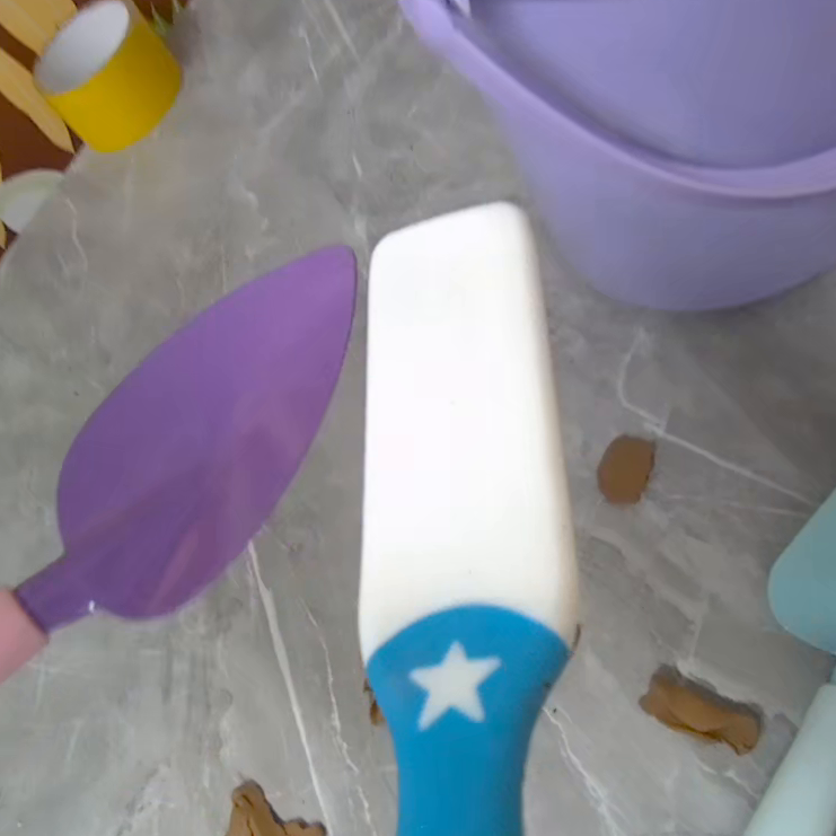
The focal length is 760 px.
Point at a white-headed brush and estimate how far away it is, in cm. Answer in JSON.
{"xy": [463, 429], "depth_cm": 12.7}
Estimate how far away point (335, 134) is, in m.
0.473
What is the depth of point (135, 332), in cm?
47.1
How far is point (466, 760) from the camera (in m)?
0.094
